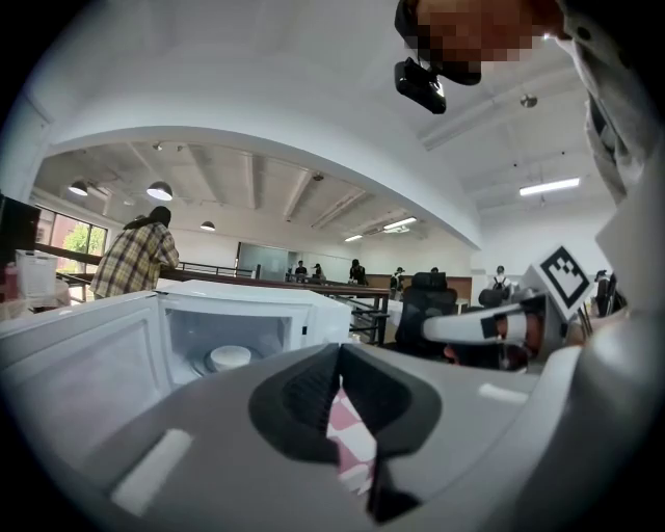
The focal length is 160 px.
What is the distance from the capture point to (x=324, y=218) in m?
6.242

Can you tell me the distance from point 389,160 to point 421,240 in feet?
14.488

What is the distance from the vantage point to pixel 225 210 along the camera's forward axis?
537.2 cm

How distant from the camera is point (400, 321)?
4.933ft

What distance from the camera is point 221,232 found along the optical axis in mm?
5328

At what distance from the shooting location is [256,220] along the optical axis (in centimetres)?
592.9

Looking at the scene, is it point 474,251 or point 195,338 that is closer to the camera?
point 195,338

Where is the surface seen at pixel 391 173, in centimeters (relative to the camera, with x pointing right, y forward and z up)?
(76.1, 190.8, 128.2)

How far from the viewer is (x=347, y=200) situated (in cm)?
488.2

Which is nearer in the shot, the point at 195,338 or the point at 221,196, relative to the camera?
the point at 195,338

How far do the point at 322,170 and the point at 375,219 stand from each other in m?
4.526

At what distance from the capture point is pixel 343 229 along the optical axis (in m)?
6.546

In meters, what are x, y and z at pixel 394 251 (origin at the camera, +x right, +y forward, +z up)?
(2.414, 6.236, 0.593)

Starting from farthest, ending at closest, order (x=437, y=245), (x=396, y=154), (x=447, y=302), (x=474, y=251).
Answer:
(x=437, y=245), (x=474, y=251), (x=396, y=154), (x=447, y=302)

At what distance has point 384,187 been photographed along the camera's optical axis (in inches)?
73.42

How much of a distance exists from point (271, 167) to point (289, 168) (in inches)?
20.84

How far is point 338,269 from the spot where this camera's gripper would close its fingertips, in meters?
6.148

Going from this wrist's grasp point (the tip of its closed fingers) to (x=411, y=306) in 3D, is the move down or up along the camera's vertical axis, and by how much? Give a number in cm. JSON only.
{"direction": "down", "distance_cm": 34.8}

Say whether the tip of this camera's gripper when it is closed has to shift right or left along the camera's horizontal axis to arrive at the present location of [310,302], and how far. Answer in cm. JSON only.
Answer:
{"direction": "left", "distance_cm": 7.8}

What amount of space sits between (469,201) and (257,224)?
286.96 inches

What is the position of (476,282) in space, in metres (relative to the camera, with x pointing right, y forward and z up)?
(4.121, 3.697, -0.463)

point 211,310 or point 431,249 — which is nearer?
point 211,310

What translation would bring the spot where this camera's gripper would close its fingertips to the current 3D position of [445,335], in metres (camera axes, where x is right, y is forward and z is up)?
(0.110, 0.032, -0.021)

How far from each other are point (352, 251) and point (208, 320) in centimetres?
631.0

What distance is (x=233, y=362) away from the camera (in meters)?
0.330

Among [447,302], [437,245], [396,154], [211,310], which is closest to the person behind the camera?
[211,310]

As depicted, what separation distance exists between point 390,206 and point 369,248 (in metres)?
2.507
